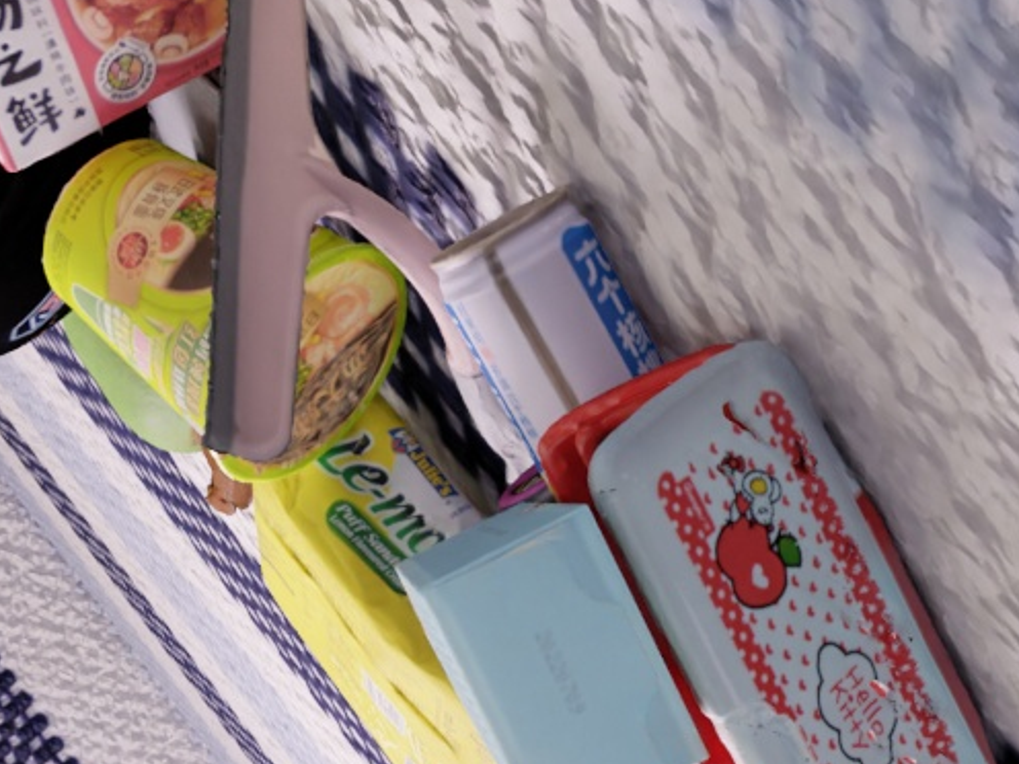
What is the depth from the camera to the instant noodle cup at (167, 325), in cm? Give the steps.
Edges: (45, 233), (376, 394)
Real size across the view ~ 15.3 cm
Size in pixels = sqrt((376 - 45)**2 + (394 - 233)**2) = 368 px
Focal length ~ 1890 px
Depth = focal length * real size / size in pixels = 1890 * 15.3 / 368 = 78.6 cm
